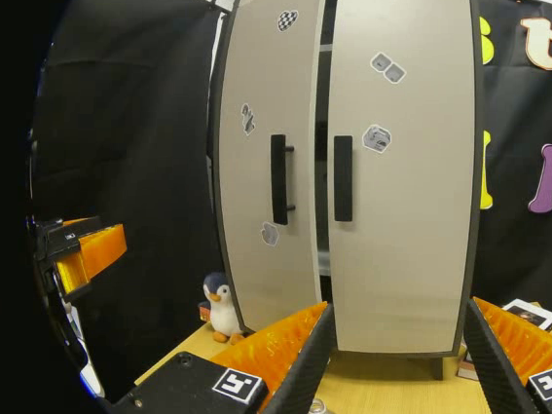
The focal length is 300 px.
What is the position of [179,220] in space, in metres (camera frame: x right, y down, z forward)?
(-0.438, 0.064, 1.227)

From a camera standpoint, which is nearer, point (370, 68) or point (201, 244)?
point (370, 68)

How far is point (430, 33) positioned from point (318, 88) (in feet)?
0.732

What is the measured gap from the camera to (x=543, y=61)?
0.622 metres

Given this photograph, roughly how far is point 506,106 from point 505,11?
1.713 ft

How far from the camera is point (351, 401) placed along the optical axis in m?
0.511

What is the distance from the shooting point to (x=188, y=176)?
4.027 ft

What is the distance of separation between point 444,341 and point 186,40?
153.2cm

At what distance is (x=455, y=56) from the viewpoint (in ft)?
1.182

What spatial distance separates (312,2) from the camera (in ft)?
1.403

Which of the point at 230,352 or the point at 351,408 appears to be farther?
the point at 351,408

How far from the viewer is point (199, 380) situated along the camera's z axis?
0.256 ft

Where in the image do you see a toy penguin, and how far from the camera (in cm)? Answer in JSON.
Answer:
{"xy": [221, 307], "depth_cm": 82.0}

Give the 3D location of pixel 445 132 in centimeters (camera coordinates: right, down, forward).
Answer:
(25.9, -13.7, 39.7)

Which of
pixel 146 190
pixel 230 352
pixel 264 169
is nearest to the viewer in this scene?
pixel 230 352

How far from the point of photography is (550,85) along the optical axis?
63.8 centimetres

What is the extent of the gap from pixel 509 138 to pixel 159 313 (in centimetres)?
165.1

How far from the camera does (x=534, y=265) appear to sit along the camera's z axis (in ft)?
2.645
